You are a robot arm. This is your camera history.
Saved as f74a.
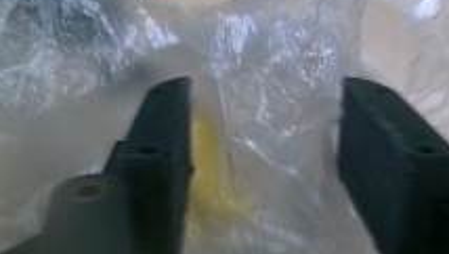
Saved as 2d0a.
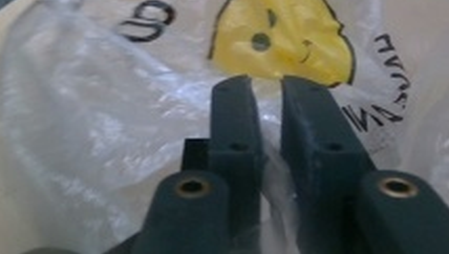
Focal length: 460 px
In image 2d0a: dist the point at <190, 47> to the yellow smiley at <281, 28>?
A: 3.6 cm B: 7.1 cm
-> A
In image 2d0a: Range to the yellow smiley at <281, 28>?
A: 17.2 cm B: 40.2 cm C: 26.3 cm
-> A
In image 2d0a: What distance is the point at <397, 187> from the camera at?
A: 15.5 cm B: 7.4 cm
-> B
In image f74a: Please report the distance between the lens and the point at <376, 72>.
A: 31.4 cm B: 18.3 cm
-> A
